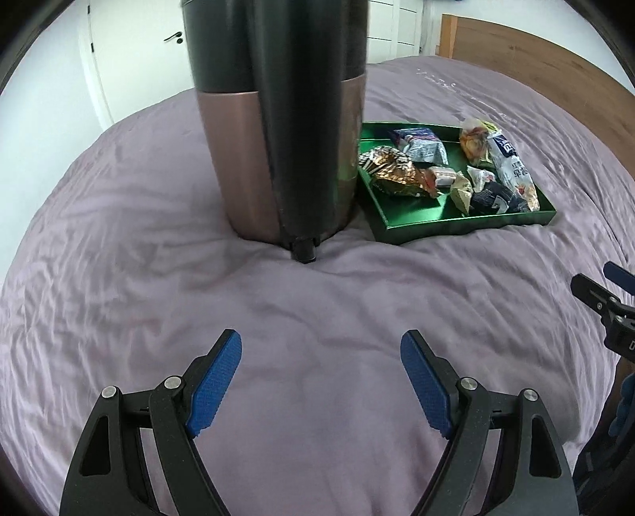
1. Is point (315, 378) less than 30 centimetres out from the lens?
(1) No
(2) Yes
(2)
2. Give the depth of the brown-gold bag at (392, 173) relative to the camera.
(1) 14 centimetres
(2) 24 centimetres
(2)
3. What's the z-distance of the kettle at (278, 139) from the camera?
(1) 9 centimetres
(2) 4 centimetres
(1)
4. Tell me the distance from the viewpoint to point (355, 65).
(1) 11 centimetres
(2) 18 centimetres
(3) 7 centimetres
(1)
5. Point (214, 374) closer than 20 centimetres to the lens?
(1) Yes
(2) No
(1)
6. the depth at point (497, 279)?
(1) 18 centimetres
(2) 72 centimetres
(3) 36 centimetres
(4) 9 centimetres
(1)
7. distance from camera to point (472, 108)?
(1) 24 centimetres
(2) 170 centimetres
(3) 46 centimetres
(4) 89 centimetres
(3)
